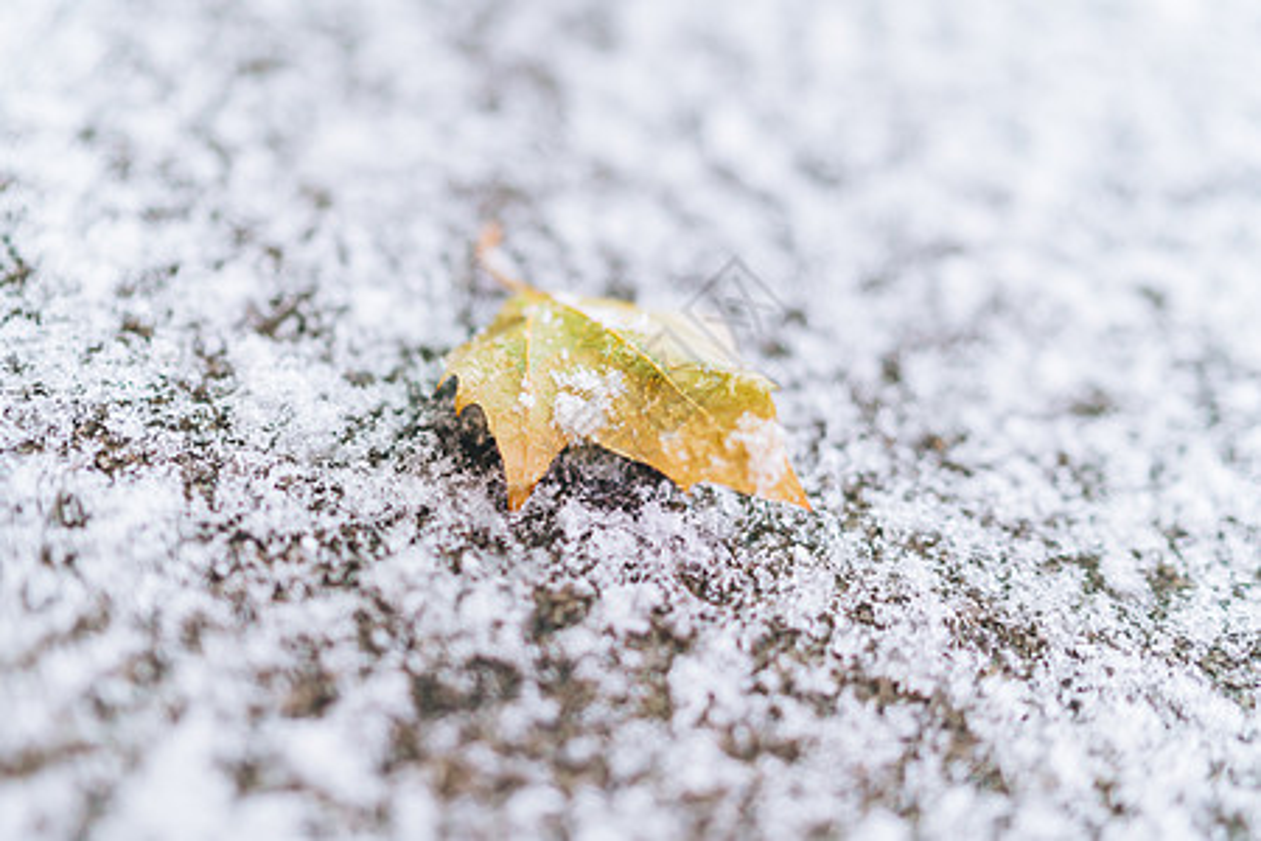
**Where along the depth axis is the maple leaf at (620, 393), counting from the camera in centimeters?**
17.9 centimetres

